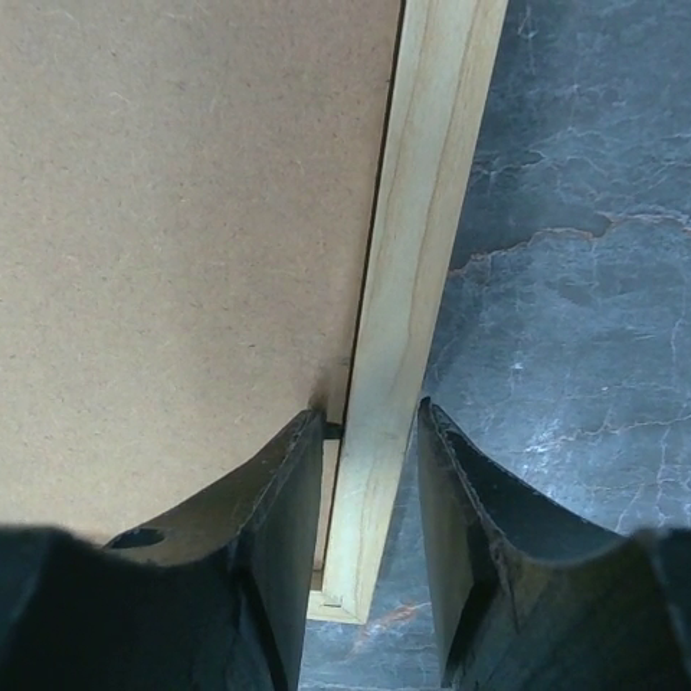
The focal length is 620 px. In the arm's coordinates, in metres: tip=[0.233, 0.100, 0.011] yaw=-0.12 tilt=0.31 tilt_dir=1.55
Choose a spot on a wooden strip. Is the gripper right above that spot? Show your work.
Wooden strip: pixel (449, 28)
Going straight down, the gripper lands at: (365, 417)
Offset right in the picture ≈ 0.015 m
Offset up in the picture ≈ 0.083 m
Picture right, in the arm's axes = (cos(yaw), sin(yaw)) = (cos(-0.12), sin(-0.12)) = (0.993, -0.120)
Picture up, in the arm's axes = (-sin(yaw), cos(yaw)) = (0.120, 0.993)
Move = offset right * picture right + offset up * picture up = 0.015 * (0.993, -0.120) + 0.083 * (0.120, 0.993) = (0.025, 0.081) m
Goal = tip + move = (0.233, 0.100) + (0.025, 0.081) = (0.258, 0.181) m
Length of the move = sqrt(0.025^2 + 0.081^2) = 0.085 m
Lined up (within 0.02 m)? 0.085 >= 0.02, so no
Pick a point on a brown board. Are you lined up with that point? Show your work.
Brown board: pixel (72, 173)
Going straight down, the gripper lands at: (365, 417)
Offset right in the picture ≈ -0.056 m
Offset up in the picture ≈ 0.059 m
Picture right, in the arm's axes = (cos(yaw), sin(yaw)) = (cos(-0.12), sin(-0.12)) = (0.993, -0.120)
Picture up, in the arm's axes = (-sin(yaw), cos(yaw)) = (0.120, 0.993)
Move = offset right * picture right + offset up * picture up = -0.056 * (0.993, -0.120) + 0.059 * (0.120, 0.993) = (-0.049, 0.065) m
Goal = tip + move = (0.233, 0.100) + (-0.049, 0.065) = (0.184, 0.165) m
Length of the move = sqrt((-0.049)^2 + 0.065^2) = 0.081 m
Lined up (within 0.02 m)? 0.081 >= 0.02, so no
